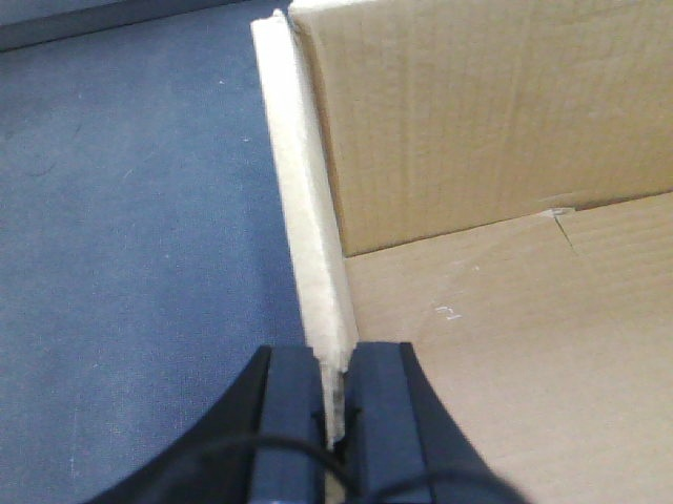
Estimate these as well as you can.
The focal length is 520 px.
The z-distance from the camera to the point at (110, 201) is 0.583 metres.
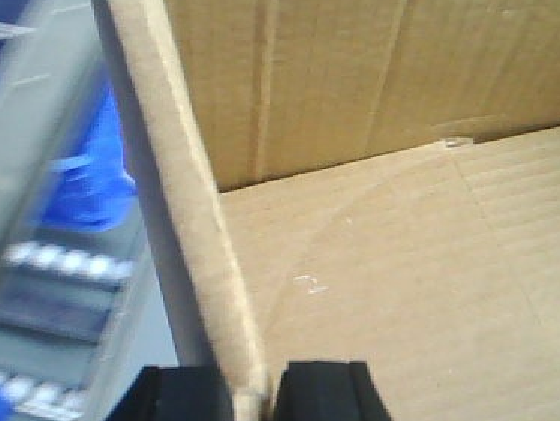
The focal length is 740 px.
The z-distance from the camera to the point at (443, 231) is 0.345 metres.
